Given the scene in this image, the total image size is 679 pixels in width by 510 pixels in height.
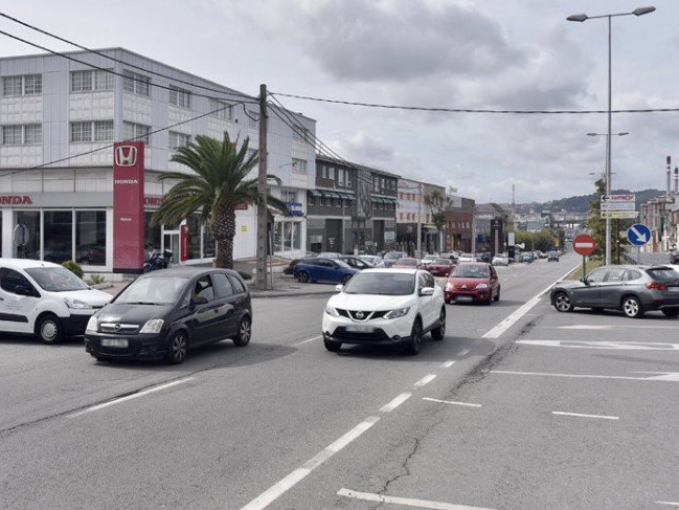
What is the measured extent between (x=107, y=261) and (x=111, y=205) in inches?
122

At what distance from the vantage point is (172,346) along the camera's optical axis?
1124 cm

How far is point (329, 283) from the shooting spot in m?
36.9

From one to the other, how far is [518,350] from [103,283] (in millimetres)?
22145

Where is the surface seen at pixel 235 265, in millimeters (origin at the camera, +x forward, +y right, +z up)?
(45505, -6786, -685)

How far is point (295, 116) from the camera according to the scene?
5902 cm

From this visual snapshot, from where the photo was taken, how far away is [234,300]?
44.4 ft

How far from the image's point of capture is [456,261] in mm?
59976

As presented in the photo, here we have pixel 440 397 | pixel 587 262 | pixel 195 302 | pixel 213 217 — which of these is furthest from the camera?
pixel 587 262

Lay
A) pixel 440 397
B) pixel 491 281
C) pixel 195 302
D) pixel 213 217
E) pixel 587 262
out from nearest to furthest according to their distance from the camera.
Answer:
pixel 440 397 < pixel 195 302 < pixel 491 281 < pixel 213 217 < pixel 587 262

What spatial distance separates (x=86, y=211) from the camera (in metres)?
37.2

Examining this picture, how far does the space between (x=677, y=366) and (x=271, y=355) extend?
22.5 ft

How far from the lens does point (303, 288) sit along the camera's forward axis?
33.4 m

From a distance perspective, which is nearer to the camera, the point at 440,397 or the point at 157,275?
the point at 440,397

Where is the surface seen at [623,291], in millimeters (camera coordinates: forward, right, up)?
(21010, 8217, -1066)

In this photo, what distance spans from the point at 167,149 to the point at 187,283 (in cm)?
2891

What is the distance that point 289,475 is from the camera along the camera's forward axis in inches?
227

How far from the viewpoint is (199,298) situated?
12.3 meters

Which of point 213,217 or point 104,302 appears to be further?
point 213,217

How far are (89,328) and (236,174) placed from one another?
19552 millimetres

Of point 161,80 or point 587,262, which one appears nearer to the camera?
point 161,80

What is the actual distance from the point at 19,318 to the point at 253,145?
123 feet

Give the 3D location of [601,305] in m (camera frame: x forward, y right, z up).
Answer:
(21.57, 7.80, -1.50)
